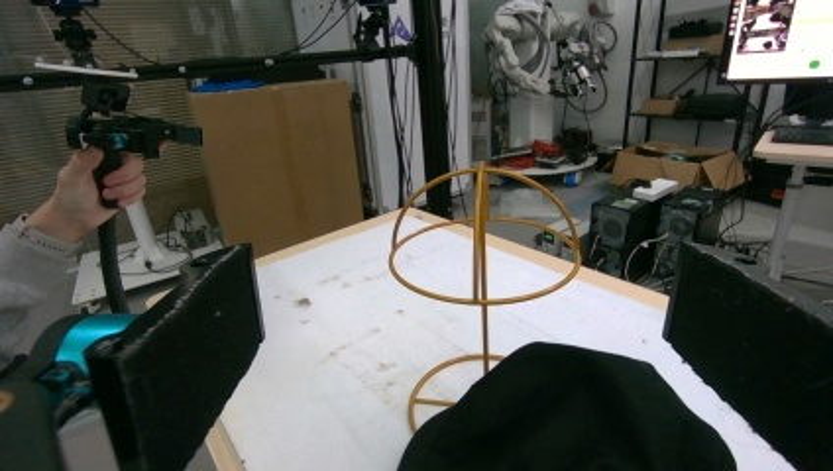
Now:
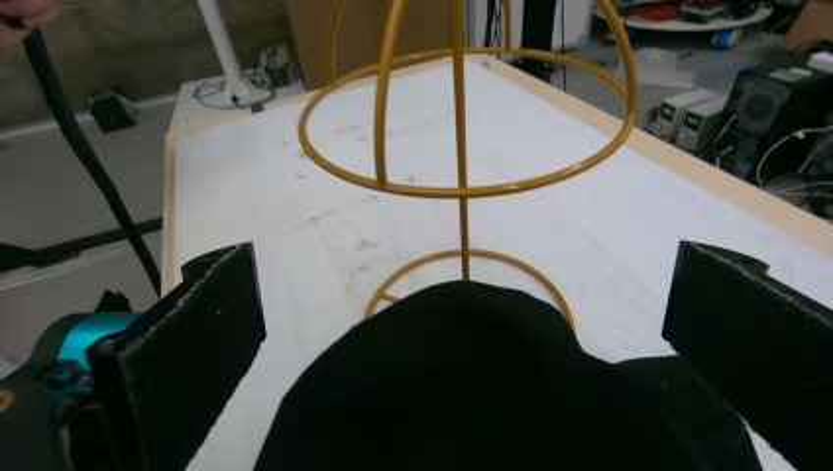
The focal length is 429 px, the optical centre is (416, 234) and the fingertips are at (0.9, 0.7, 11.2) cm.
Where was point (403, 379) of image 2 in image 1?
[523, 399]
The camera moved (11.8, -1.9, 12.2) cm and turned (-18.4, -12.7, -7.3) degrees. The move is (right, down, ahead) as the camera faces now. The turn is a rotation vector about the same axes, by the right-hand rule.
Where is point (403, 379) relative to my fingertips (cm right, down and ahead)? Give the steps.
In image 1: (523, 399)
Lens distortion: small
Corrected for the turn = (523, 399) rotated by (18.4, 12.7, 7.3) degrees = (606, 278)
Parallax in x = 606 − 403 = 203 px
Pixels from centre = 606 − 416 = 190 px
Depth = (focal length × move right − pixels from centre × move ahead) ÷ parallax = (429 × 11.8 − 190 × 12.2) ÷ 203 = (5062.2 − 2318) ÷ 203 = 2744.2 ÷ 203 = 13.5 cm
Right of the camera = (x − centre x) × depth ÷ focal length = (403 − 416) × 13.5 ÷ 429 = -0.4 cm
Down from the camera = (y − centre y) × depth ÷ focal length = (379 − 234) × 13.5 ÷ 429 = 4.6 cm
From the fingertips = (right, down, depth) − fingertips = (-0.4, 4.6, 13.5) − (0.9, 0.7, 11.2) = (-1.3, 3.9, 2.3) cm
Would closing now pinch that exact spot? no
